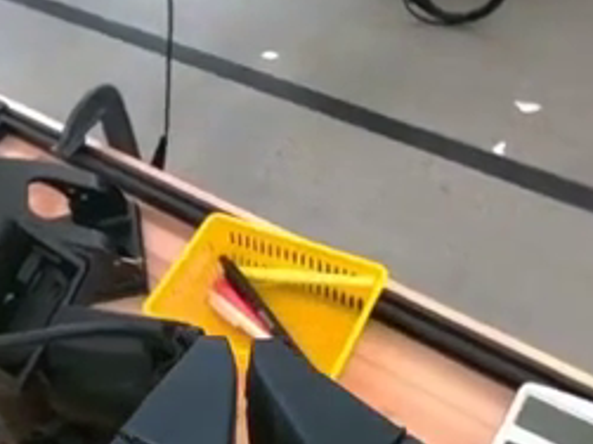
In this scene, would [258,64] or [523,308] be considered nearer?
[523,308]

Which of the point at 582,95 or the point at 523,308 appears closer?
the point at 523,308

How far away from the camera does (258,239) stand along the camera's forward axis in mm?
623

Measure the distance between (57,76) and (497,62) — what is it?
124.8cm

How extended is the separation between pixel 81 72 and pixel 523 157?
1263 millimetres

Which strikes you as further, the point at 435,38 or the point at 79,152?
the point at 435,38

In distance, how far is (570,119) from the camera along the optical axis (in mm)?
1975

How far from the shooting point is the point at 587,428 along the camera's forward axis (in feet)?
1.674

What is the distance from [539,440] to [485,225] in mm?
1274

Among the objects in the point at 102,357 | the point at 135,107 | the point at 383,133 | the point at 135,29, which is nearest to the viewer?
the point at 102,357

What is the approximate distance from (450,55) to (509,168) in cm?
45.5

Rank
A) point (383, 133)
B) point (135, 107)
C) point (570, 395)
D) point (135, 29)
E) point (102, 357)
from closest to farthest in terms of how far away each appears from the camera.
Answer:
1. point (102, 357)
2. point (570, 395)
3. point (383, 133)
4. point (135, 107)
5. point (135, 29)

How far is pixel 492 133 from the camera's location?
196.0cm

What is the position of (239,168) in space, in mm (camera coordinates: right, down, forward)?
(-149, -133, 1920)

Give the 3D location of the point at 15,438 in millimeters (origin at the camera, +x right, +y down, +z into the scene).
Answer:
(-149, 114, 385)

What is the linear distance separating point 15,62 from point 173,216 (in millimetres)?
1855

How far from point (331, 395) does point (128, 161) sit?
682 millimetres

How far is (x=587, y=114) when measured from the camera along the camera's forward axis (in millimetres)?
1985

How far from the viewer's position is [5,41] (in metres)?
2.406

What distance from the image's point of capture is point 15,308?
0.353 meters

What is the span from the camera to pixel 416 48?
7.275ft

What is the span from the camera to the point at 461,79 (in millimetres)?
2111

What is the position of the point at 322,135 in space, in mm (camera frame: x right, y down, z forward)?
(56, -220, 1994)
